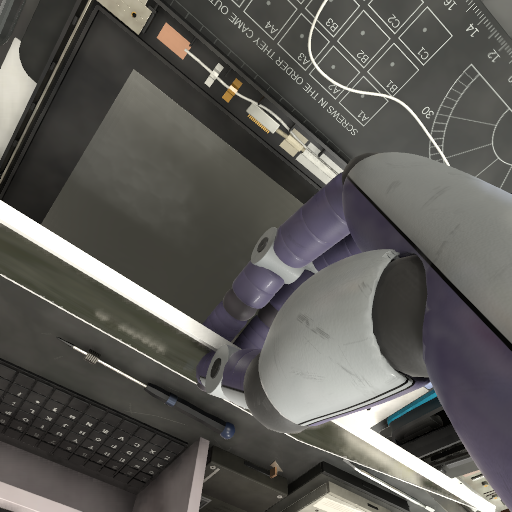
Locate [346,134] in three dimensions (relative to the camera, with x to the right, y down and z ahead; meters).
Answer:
(0.057, -0.077, 0.267)

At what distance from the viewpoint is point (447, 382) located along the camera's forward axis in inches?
2.59

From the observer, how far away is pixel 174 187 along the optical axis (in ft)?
0.952

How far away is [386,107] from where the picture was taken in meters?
0.257

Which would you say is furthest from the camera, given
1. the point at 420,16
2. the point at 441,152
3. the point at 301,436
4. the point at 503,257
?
the point at 301,436

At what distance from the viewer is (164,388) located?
410 mm

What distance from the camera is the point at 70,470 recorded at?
19.33 inches

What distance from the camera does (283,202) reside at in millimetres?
292

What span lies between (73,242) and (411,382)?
0.293 meters

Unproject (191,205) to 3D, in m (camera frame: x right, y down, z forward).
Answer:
(-0.045, -0.036, 0.297)

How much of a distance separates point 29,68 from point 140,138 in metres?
0.075

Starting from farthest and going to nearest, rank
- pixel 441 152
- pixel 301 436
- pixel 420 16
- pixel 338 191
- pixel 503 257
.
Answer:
pixel 301 436 > pixel 441 152 > pixel 420 16 > pixel 338 191 > pixel 503 257

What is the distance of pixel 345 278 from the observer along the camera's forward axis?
87 mm

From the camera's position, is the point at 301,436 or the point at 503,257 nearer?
the point at 503,257

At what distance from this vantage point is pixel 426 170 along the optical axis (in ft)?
0.330

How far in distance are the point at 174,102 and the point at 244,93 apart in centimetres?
4.4

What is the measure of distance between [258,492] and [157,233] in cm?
32.6

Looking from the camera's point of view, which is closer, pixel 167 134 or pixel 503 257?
pixel 503 257

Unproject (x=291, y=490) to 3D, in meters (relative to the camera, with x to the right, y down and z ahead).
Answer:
(0.040, 0.267, 0.479)

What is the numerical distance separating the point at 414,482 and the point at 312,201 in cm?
21.4

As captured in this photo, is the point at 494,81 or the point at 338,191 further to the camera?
the point at 494,81

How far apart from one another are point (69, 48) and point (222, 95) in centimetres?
9.1

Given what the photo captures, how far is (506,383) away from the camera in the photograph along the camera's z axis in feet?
0.184
